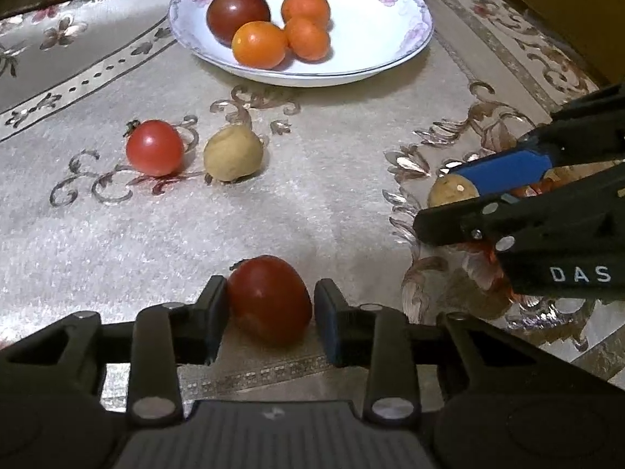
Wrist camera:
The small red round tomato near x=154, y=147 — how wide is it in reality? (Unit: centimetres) 3.0 centimeters
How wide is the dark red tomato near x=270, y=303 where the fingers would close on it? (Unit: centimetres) 2.7 centimeters
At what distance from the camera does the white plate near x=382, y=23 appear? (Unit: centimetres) 28.2 centimeters
